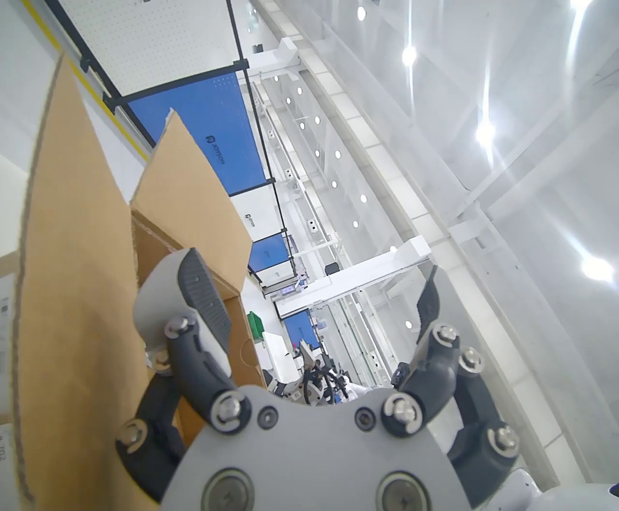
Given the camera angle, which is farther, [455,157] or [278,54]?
[278,54]

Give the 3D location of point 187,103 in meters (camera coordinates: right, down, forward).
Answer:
(-1.096, -1.290, 1.898)

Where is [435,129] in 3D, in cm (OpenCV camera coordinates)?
(214.8, -225.2, 406.3)

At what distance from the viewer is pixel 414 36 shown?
3655mm

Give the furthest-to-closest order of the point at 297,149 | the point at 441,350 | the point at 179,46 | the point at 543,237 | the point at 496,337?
the point at 297,149, the point at 496,337, the point at 543,237, the point at 179,46, the point at 441,350

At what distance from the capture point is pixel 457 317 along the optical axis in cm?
8.9

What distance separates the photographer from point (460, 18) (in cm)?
298.0

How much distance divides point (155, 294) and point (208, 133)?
2.616 metres

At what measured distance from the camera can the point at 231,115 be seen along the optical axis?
6.976 ft

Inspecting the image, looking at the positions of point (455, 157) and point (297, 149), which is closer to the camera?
point (455, 157)

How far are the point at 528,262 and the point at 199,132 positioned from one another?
4.930 m

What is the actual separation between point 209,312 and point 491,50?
4.642m

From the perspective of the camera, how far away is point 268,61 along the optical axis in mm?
5613

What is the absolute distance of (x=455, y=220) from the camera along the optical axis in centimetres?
445.2

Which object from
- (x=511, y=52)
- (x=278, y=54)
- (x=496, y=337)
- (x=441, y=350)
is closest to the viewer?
(x=441, y=350)

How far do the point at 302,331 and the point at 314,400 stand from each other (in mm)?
6362

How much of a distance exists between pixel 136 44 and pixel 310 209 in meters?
5.390

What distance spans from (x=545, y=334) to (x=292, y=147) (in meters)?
7.302

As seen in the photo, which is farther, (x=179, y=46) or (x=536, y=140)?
(x=536, y=140)

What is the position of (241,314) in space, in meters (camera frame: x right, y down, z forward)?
(-0.146, 0.116, 0.447)

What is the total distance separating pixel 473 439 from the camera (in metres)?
0.063

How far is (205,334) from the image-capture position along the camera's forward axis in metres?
0.080

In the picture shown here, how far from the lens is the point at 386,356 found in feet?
20.244
